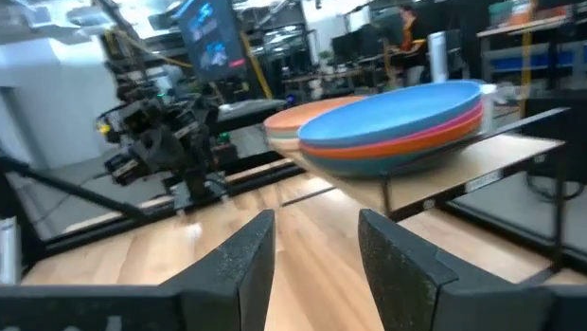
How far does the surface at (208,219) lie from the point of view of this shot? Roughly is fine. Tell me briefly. Roughly 0.7 m from the viewpoint.
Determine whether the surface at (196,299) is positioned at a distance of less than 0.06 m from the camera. yes
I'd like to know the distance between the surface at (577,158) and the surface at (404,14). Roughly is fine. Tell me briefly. Estimated: 2.4 m.
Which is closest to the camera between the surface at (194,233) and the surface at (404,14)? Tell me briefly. Pretty sure it's the surface at (194,233).
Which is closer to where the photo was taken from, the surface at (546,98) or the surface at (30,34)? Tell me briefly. The surface at (546,98) is closer.
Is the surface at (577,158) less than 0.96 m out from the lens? no
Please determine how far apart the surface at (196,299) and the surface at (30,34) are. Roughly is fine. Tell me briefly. Around 5.3 m.
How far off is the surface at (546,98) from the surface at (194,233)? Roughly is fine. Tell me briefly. My estimate is 2.5 m.
